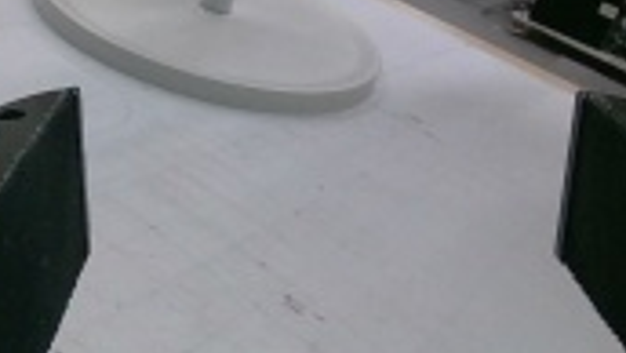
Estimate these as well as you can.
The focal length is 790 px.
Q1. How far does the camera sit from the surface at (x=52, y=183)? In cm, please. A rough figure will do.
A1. 9 cm

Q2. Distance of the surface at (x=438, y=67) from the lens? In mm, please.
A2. 537 mm

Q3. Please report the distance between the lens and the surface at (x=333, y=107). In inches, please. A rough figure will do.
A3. 16 in

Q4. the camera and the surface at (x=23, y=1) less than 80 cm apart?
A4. yes

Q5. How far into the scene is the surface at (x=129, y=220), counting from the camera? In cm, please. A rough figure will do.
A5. 28 cm

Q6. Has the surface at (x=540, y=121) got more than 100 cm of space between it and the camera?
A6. no

